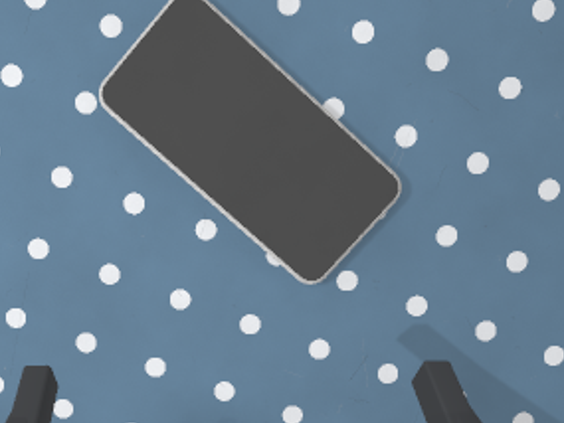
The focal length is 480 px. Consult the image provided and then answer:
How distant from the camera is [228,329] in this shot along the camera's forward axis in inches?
9.79

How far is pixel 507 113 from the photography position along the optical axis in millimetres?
272

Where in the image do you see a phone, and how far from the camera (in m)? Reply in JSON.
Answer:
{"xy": [248, 137], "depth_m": 0.240}

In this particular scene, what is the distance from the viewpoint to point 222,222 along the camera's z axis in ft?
0.809

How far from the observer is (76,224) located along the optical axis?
9.15 inches

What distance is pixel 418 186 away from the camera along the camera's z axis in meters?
0.265

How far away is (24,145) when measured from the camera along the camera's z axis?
22.7 centimetres

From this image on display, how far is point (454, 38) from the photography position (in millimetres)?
266

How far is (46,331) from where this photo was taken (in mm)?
230
